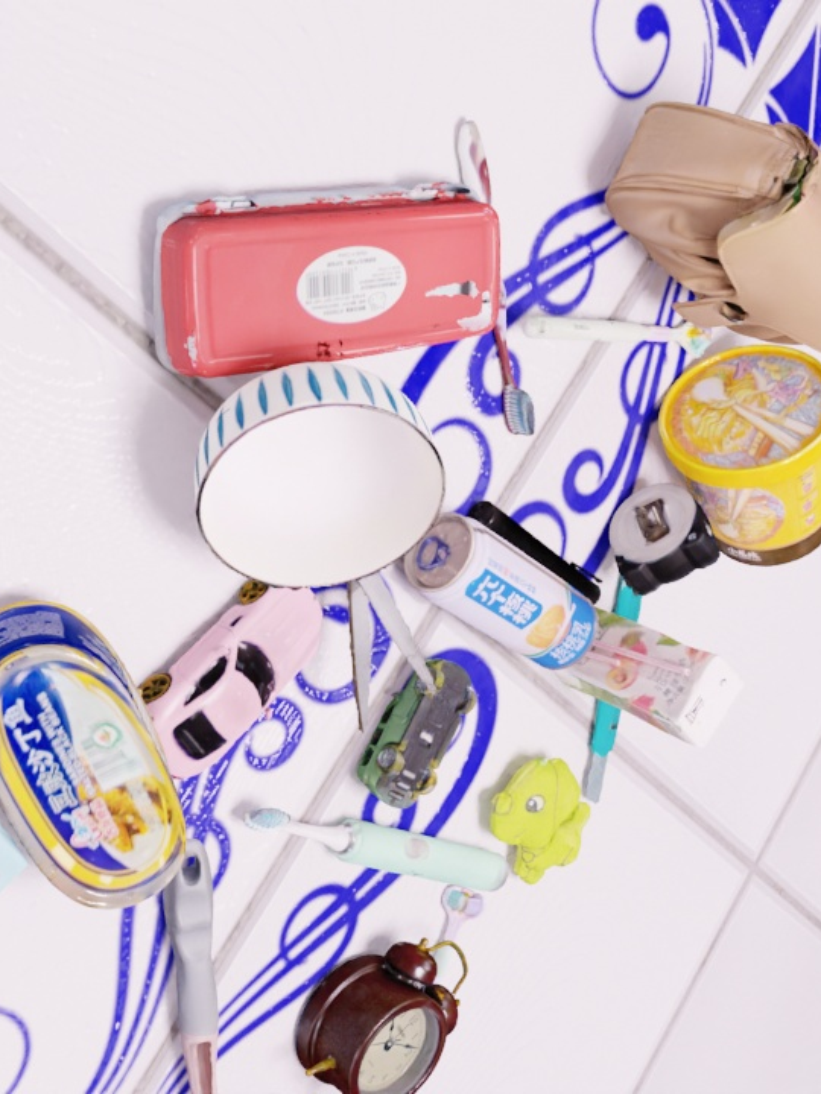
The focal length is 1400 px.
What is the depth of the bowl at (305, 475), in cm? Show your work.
Edge pixels: (195, 475), (445, 475)
Real size ≈ 11.9 cm
Size in pixels = 445 − 195 = 250 px
Distance = focal length × real size ÷ size in pixels = 1400 × 11.9 ÷ 250 = 66.6 cm
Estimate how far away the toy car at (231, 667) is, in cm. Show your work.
Edge pixels: (161, 745), (316, 595)
Real size ≈ 11.1 cm
Size in pixels = √((316 − 161)² + (745 − 595)²) = 216 px
Distance = focal length × real size ÷ size in pixels = 1400 × 11.1 ÷ 216 = 71.9 cm
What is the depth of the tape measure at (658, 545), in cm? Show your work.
Edge pixels: (612, 554), (703, 512)
Real size ≈ 6.6 cm
Size in pixels = √((703 − 612)² + (554 − 512)²) = 100 px
Distance = focal length × real size ÷ size in pixels = 1400 × 6.6 ÷ 100 = 92.4 cm
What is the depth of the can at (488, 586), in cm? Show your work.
Edge pixels: (429, 527), (588, 650)
Real size ≈ 12.0 cm
Size in pixels = √((588 − 429)² + (650 − 527)²) = 201 px
Distance = focal length × real size ÷ size in pixels = 1400 × 12.0 ÷ 201 = 83.6 cm
